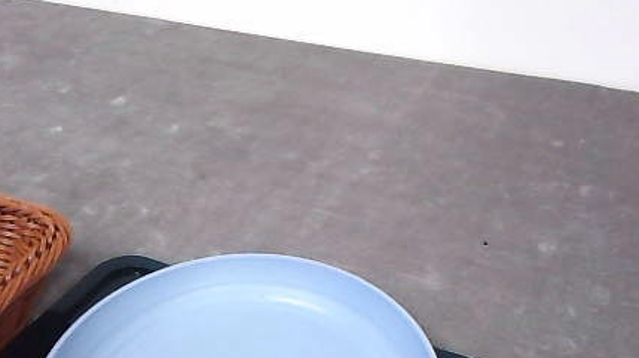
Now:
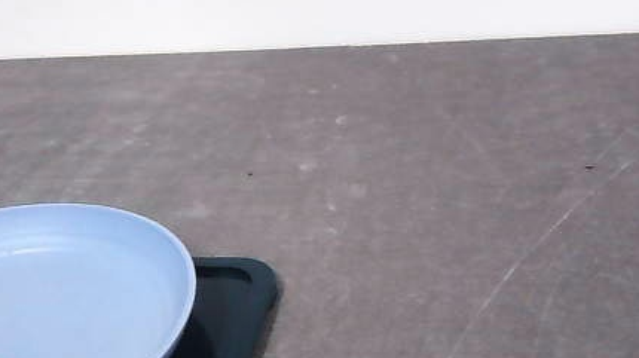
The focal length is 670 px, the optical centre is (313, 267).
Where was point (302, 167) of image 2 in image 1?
[541, 247]
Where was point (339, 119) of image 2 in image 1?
[585, 189]
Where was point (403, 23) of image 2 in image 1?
out of view
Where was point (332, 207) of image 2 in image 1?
[571, 310]
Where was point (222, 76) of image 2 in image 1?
[460, 101]
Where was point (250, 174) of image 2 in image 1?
[486, 243]
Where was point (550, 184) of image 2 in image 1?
out of view
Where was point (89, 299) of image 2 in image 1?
out of view
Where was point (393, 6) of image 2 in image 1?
out of view
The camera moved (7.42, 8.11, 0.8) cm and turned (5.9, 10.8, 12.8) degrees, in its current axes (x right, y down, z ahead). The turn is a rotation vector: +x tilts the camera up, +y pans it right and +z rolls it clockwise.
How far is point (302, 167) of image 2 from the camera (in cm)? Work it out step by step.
In image 1: (541, 247)
Lens distortion: small
Without the rotation = (541, 247) rotated by (-5.9, -10.8, -12.8) degrees = (406, 281)
Disparity in y = 281 − 167 = 114 px
Pixels from centre = 281 − 267 = 14 px
Depth = (focal length × move down − pixels from centre × move ahead) ÷ disparity = (670 × 8.11 − 14 × 0.8) ÷ 114 = (5433.7 − 11.2) ÷ 114 = 5422.5 ÷ 114 = 47.6 cm
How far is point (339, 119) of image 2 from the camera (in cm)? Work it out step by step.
In image 1: (585, 189)
Lens distortion: small
Without the rotation = (585, 189) rotated by (-5.9, -10.8, -12.8) degrees = (431, 219)
Disparity in y = 219 − 119 = 100 px
Pixels from centre = 219 − 267 = -48 px
Depth = (focal length × move down − pixels from centre × move ahead) ÷ disparity = (670 × 8.11 − (-48) × 0.8) ÷ 100 = (5433.7 − (-38.4)) ÷ 100 = 5472.1 ÷ 100 = 54.7 cm
